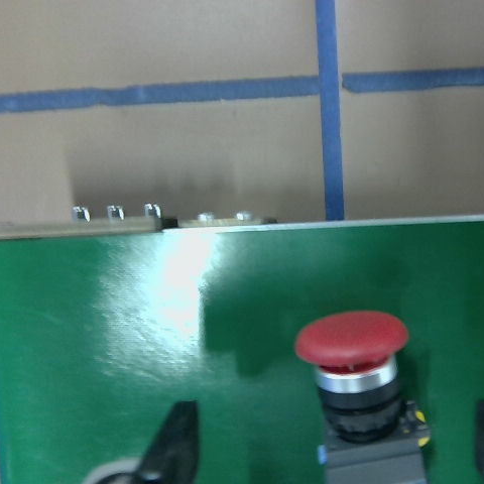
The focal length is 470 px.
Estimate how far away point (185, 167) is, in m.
0.248
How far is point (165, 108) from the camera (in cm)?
24.5
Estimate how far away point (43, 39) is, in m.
0.242
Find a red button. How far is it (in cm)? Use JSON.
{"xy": [357, 338], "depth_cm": 16.8}
